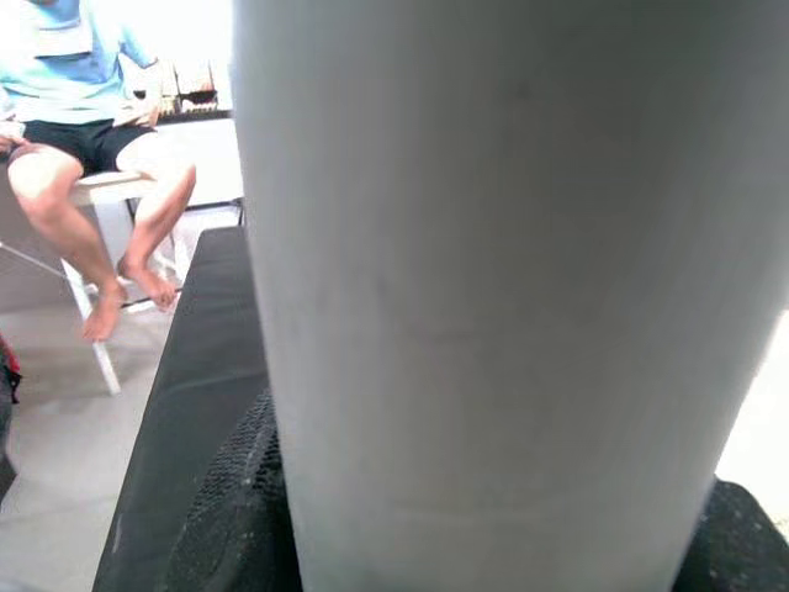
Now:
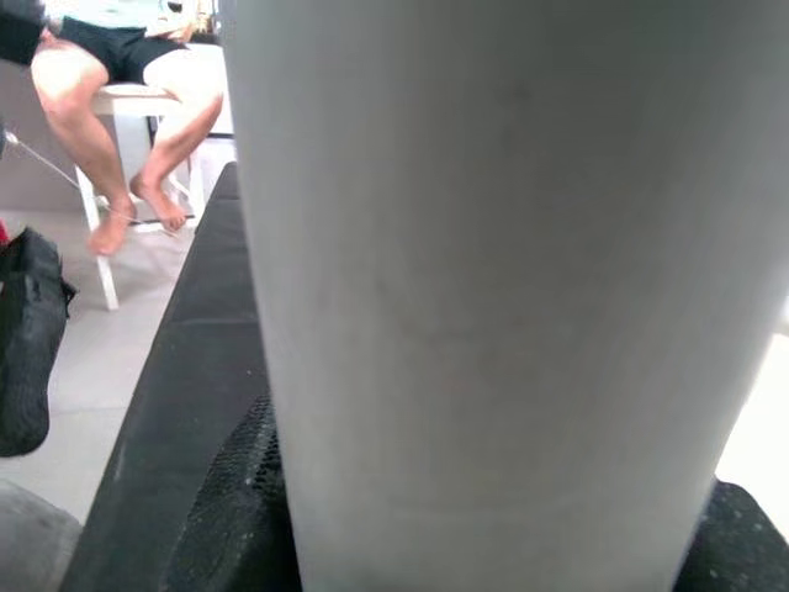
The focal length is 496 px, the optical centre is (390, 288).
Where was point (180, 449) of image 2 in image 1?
[179, 512]
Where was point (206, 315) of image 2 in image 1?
[193, 377]
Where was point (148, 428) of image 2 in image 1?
[145, 496]
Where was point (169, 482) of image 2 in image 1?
[170, 546]
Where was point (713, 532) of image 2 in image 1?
on the gripper
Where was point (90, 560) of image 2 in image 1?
out of view
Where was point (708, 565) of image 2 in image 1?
on the gripper
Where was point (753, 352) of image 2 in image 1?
on the gripper
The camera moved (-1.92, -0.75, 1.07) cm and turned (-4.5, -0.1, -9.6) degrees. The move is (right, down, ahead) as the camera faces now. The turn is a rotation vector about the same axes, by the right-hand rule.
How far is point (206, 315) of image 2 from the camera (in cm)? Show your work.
In image 1: (193, 377)
Lens distortion: small
Corrected for the turn = (193, 377) rotated by (4.5, 0.1, 9.6) degrees = (187, 304)
Disparity in x = 187 − 206 = -19 px
Pixels from centre = 187 − 390 = -203 px
Depth = (focal length × move right − pixels from centre × move ahead) / disparity = (496 × (-1.92) − (-203) × 1.07) / (-19) = (-952.32 − (-217.21)) / (-19) = -735.11 / (-19) = 38.7 cm
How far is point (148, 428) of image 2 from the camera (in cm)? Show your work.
In image 1: (145, 496)
Lens distortion: small
Corrected for the turn = (145, 496) rotated by (4.5, 0.1, 9.6) degrees = (125, 410)
Disparity in x = 125 − 148 = -23 px
Pixels from centre = 125 − 390 = -265 px
Depth = (focal length × move right − pixels from centre × move ahead) / disparity = (496 × (-1.92) − (-265) × 1.07) / (-23) = (-952.32 − (-283.55)) / (-23) = -668.77 / (-23) = 29.1 cm
